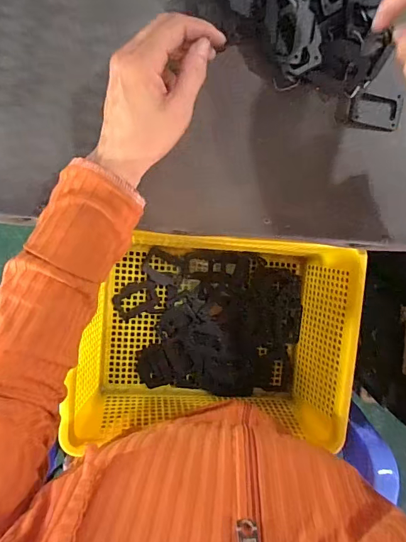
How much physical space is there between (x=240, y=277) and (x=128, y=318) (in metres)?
0.150

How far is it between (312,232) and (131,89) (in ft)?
0.669

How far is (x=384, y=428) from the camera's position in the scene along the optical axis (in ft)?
1.881

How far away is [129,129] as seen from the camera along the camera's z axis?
0.953ft

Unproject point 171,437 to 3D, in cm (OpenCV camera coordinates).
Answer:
(-2.3, 12.2, 29.0)

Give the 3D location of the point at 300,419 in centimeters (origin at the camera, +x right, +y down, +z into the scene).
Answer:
(11.7, 18.0, 48.0)

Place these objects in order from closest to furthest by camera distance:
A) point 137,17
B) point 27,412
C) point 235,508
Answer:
point 235,508
point 27,412
point 137,17

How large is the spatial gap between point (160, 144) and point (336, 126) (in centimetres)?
16.9

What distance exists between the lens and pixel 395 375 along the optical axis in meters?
0.591

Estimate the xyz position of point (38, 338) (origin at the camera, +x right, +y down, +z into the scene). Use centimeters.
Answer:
(-12.5, 5.1, 30.1)

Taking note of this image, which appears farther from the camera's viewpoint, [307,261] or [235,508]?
[307,261]

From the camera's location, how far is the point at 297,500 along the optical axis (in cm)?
22.9

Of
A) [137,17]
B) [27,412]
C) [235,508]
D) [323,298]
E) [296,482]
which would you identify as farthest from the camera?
[323,298]

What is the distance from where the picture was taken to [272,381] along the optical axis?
0.528 meters

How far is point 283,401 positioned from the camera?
51.3cm

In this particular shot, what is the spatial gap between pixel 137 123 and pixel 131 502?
246 millimetres

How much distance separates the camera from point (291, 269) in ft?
1.706

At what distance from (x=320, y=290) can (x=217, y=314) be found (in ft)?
0.428

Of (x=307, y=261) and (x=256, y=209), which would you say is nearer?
(x=256, y=209)

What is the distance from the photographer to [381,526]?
207 millimetres

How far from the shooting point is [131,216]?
1.035 ft

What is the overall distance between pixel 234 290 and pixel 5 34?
1.137 feet

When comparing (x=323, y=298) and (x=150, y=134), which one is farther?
(x=323, y=298)
